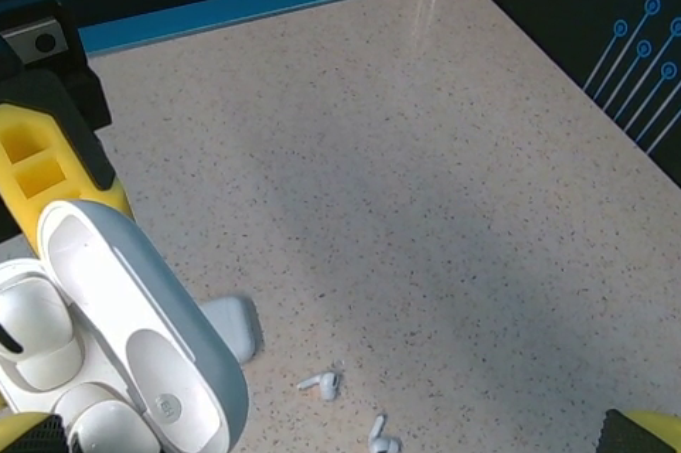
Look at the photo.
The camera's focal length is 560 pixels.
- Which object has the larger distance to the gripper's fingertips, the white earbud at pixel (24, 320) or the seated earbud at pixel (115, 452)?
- The white earbud.
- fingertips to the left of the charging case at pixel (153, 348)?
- No.
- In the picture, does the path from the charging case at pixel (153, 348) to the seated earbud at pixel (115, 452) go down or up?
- Down.
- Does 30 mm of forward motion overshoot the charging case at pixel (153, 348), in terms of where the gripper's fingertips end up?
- Yes.
